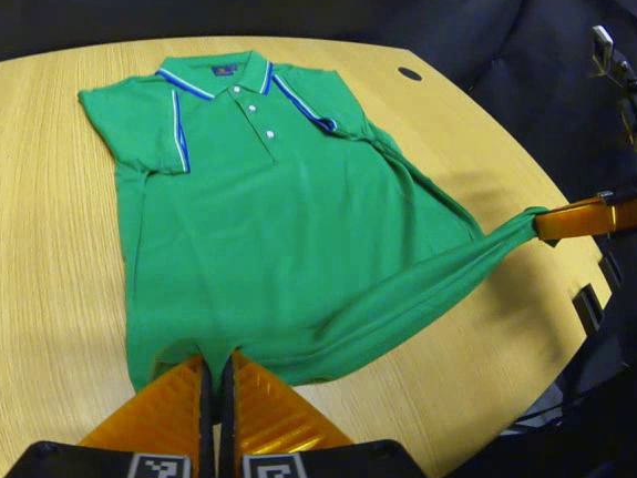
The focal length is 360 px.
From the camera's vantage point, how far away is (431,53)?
2.568ft

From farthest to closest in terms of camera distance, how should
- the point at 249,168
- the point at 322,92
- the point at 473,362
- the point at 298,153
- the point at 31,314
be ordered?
1. the point at 322,92
2. the point at 298,153
3. the point at 249,168
4. the point at 473,362
5. the point at 31,314

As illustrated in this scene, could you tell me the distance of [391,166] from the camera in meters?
0.399

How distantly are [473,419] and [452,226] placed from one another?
222mm

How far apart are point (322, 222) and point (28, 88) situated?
0.429 metres

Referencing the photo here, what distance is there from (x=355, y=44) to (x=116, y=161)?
2.003 feet

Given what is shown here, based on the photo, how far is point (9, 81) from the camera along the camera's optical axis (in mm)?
305

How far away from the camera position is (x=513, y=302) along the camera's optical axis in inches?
13.51

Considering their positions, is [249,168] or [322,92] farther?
[322,92]

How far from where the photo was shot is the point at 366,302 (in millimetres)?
261

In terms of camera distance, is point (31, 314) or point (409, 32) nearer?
point (31, 314)

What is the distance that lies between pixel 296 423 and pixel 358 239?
235mm

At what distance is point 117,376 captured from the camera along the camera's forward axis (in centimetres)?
19.1

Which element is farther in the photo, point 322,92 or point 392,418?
point 322,92

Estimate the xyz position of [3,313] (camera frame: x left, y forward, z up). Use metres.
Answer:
(0.217, 0.173, -0.067)

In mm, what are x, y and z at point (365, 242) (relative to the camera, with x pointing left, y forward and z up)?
(-43, 321, -4)

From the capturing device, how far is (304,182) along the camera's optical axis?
34.0cm

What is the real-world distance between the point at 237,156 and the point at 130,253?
0.517 ft

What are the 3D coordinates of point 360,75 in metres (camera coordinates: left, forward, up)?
(-0.088, 0.549, 0.310)

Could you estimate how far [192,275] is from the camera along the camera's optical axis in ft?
0.812

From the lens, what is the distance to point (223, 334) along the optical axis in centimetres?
23.1

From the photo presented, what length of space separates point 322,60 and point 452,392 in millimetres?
578

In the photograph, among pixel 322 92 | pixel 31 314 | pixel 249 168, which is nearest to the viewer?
pixel 31 314
